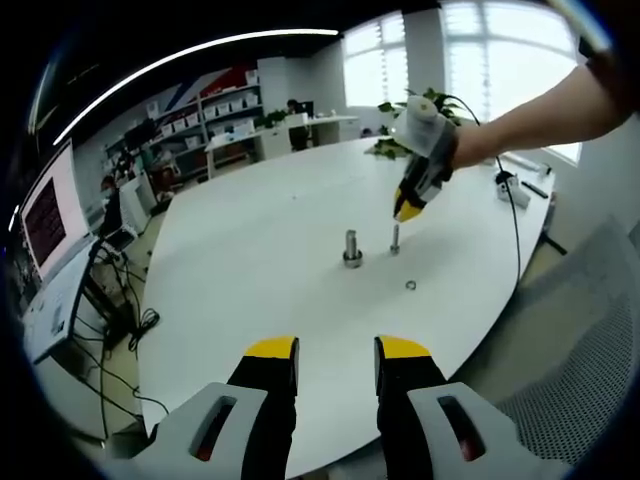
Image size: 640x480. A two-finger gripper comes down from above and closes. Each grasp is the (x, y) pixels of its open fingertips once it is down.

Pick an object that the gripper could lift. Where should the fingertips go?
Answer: [[337, 249], [365, 246]]

